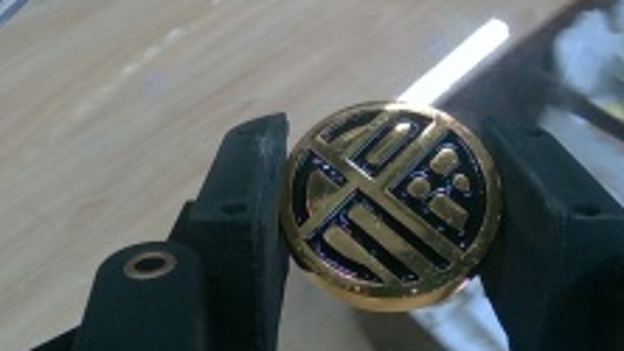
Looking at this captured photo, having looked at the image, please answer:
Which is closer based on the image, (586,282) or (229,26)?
(586,282)

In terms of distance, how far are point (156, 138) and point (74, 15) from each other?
4.87 inches

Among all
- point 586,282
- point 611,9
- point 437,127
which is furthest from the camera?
point 611,9

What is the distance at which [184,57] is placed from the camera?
35.6cm

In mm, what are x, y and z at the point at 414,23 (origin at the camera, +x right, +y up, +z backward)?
(62, 91, -360)

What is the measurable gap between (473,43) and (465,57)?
0.043ft

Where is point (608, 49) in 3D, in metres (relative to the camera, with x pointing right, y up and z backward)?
(0.138, 0.059, -0.276)

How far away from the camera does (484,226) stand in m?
0.090

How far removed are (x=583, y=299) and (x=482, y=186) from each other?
0.080 ft

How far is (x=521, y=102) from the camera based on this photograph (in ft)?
0.853

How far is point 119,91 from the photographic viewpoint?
1.130 ft

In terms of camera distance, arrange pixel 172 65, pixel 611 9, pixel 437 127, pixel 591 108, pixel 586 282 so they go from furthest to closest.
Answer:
1. pixel 172 65
2. pixel 611 9
3. pixel 591 108
4. pixel 437 127
5. pixel 586 282

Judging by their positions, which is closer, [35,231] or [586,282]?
[586,282]

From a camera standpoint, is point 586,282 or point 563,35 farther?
point 563,35

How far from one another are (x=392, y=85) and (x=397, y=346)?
0.508ft

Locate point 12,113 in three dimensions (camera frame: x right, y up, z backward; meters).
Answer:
(-0.166, 0.035, -0.340)

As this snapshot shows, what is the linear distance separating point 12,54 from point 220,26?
126mm

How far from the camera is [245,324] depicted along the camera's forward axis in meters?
0.078

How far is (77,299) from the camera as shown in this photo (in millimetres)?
273

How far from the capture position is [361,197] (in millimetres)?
95

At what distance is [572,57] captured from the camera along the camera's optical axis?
0.860 feet

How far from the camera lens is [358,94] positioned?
331 mm

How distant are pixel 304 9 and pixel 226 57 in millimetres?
60
